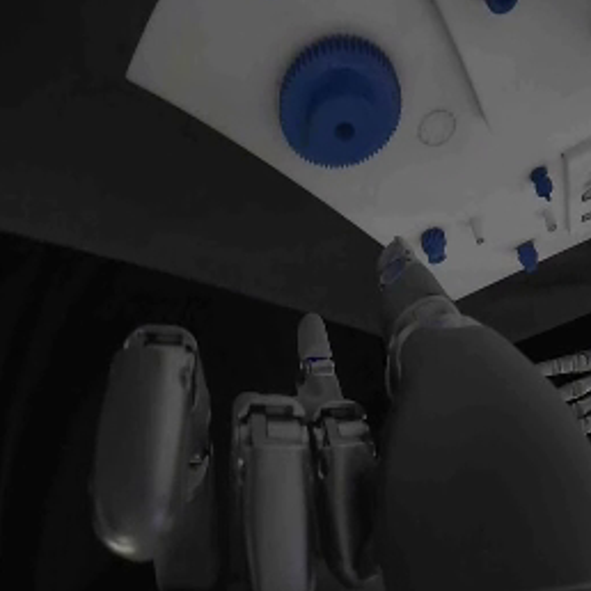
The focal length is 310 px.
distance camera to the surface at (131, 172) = 18.3 cm.
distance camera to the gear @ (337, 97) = 13.1 cm.
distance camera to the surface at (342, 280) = 31.9 cm.
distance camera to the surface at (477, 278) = 32.6 cm.
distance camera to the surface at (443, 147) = 17.8 cm.
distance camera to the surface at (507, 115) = 14.0 cm.
